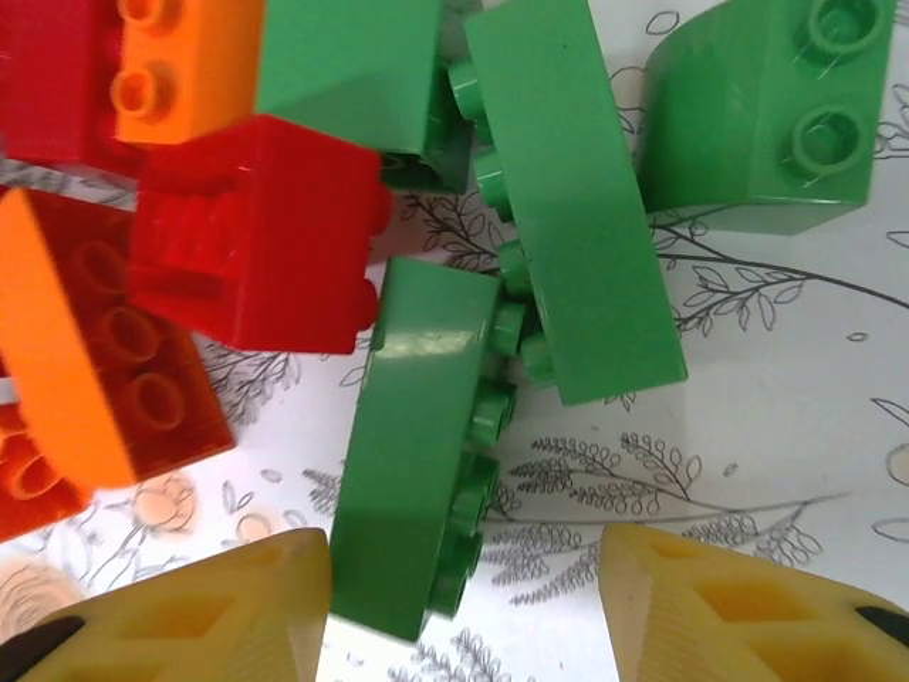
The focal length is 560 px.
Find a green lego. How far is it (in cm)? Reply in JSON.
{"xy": [764, 88], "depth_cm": 7.9}
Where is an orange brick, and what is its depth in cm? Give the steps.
Pixel: (121, 408)
Edge pixels: (29, 190), (148, 476)
Size in pixels = √((148 − 29)² + (476 − 190)²) = 310 px
Real size ≈ 6.2 cm
Distance = focal length × real size / size in pixels = 560 × 6.2 / 310 = 11.2 cm
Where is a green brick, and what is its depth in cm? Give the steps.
Pixel: (436, 401)
Edge pixels: (386, 632), (464, 271)
Size in pixels = √((464 − 386)² + (632 − 271)²) = 369 px
Real size ≈ 6.2 cm
Distance = focal length × real size / size in pixels = 560 × 6.2 / 369 = 9.4 cm
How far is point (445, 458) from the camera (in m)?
0.090
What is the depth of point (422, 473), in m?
0.091
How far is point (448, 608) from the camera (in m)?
0.097
